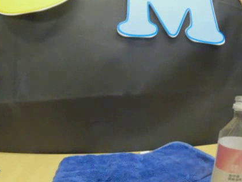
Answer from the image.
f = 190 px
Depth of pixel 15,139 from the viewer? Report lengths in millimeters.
496
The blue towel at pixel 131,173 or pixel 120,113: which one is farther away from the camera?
pixel 120,113
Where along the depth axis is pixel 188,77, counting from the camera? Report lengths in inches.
22.7
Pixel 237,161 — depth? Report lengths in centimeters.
18.5
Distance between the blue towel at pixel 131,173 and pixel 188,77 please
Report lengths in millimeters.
398
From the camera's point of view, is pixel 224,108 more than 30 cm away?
Yes.
